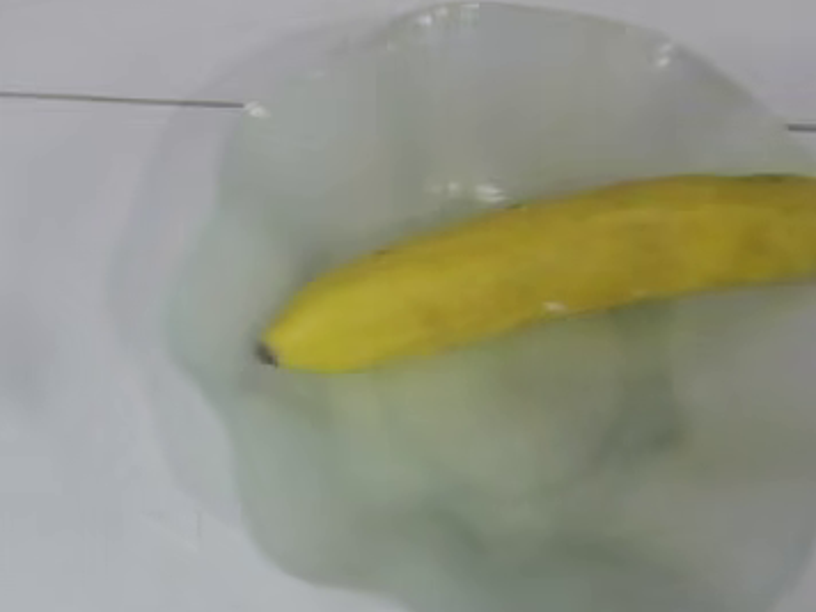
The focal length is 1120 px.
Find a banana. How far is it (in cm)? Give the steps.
Position in the image: (578, 269)
Opposite edges: (580, 194), (599, 309)
Size in pixels = sqrt((599 - 580)**2 + (309 - 194)**2) = 117 px
Real size ~ 3.8 cm
Depth = focal length * real size / size in pixels = 1120 * 3.8 / 117 = 36.4 cm
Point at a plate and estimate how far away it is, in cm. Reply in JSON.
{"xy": [532, 500], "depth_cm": 37.8}
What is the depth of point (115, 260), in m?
0.397
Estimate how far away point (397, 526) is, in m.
0.375
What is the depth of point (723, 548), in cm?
37.8
